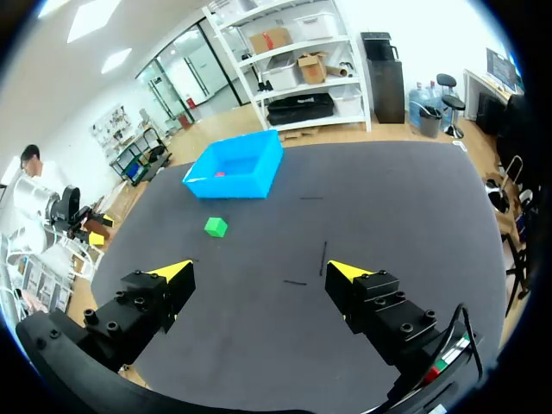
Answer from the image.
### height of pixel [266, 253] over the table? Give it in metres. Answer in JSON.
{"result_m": 0.000}

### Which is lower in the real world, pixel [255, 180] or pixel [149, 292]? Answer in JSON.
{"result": "pixel [255, 180]"}

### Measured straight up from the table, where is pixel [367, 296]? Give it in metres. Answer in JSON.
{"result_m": 0.179}

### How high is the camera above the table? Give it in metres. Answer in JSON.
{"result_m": 0.265}

